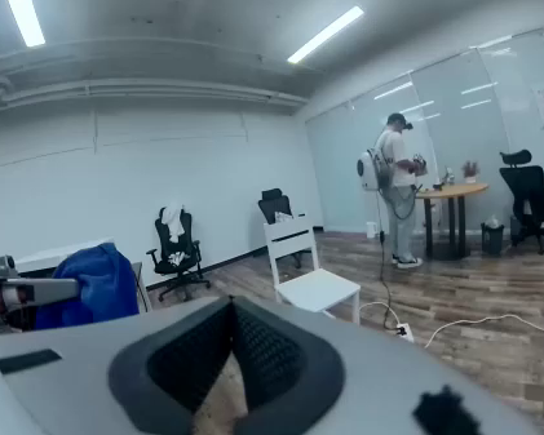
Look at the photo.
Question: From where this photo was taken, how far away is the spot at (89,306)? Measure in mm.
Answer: 172 mm

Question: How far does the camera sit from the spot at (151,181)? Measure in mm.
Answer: 2348 mm

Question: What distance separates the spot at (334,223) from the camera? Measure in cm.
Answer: 403.7 cm

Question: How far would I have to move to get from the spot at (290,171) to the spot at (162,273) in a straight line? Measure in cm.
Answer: 300.6 cm

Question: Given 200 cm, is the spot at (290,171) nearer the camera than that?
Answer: No

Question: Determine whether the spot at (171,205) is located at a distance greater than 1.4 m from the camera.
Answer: Yes

